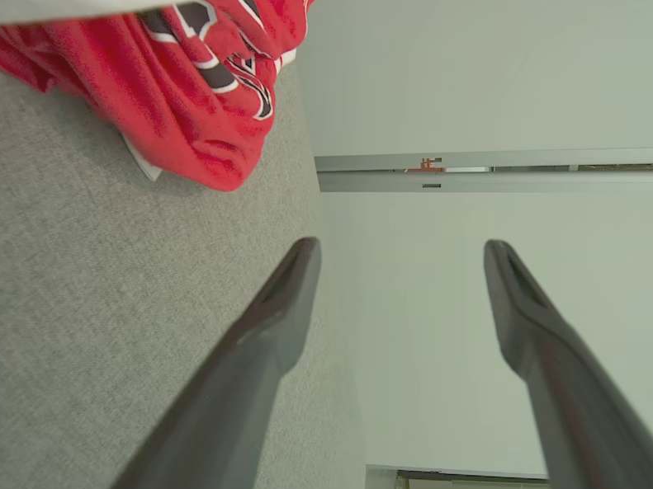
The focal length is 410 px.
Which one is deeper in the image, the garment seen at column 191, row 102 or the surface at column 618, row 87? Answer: surface at column 618, row 87
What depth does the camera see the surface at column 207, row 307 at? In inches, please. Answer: 9.4
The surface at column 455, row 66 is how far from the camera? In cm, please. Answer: 62.4
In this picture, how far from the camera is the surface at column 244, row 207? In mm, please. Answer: 274
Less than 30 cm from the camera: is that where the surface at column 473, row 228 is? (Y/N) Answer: N
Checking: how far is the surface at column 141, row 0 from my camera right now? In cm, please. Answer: 9.4
